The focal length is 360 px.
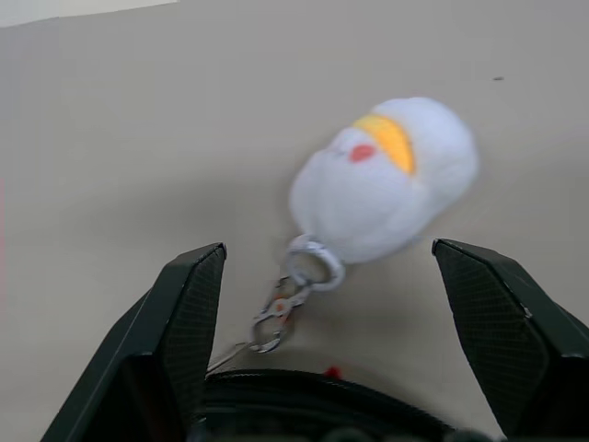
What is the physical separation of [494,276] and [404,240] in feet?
0.158

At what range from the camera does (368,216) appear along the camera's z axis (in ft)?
0.390

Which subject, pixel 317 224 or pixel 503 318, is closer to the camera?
pixel 503 318

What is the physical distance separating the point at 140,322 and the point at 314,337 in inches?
3.06

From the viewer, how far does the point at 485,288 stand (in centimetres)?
7.8

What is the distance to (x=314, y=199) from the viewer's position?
131 millimetres

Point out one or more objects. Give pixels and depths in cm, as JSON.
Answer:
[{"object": "metal clasp", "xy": [277, 318], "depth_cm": 13.5}, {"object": "white plush charm", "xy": [382, 180], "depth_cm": 11.8}]

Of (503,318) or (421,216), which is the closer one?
(503,318)

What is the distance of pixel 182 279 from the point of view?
0.074m

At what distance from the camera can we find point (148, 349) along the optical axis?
0.060 metres

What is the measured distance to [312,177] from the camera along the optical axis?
135 millimetres

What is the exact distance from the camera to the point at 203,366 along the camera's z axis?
80mm

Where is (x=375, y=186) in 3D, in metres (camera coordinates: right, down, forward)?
(0.028, -0.011, 0.118)

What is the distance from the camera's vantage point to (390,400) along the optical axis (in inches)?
4.37

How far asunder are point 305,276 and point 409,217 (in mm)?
44

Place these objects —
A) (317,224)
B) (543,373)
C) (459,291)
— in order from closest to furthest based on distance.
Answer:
1. (543,373)
2. (459,291)
3. (317,224)

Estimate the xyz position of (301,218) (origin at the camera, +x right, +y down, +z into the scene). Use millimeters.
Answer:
(4, -1, 136)

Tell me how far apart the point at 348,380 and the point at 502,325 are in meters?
0.062
